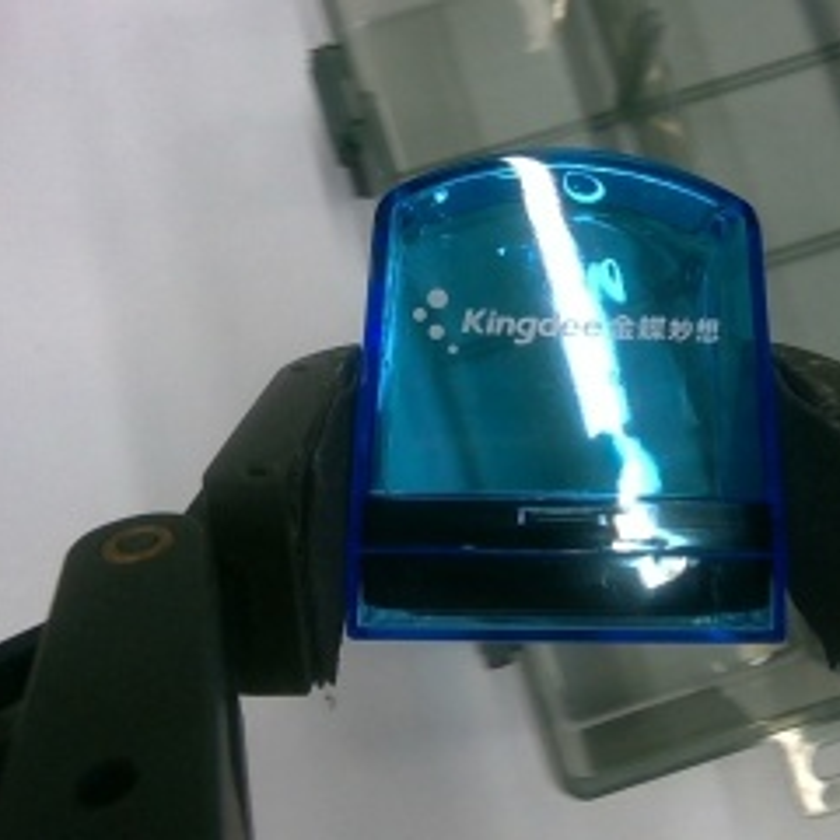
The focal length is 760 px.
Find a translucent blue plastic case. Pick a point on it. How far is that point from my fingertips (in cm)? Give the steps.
Where the fingertips would meet: pixel (559, 464), depth: about 11.2 cm
Translucent blue plastic case: pixel (565, 474), depth: about 7.8 cm
Forward = object depth - fingertip depth = 7.8 - 11.2 = -3.4 cm
Right of the fingertips: about -0.2 cm
Down from the fingertips: about -0.1 cm
Straight-line distance = sqrt(forward^2 + right^2 + down^2) = sqrt((-3.4)^2 + (-0.2)^2 + (-0.1)^2) = 3.4 cm
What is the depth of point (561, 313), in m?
0.081
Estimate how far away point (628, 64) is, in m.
0.188
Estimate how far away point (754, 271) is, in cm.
8.2
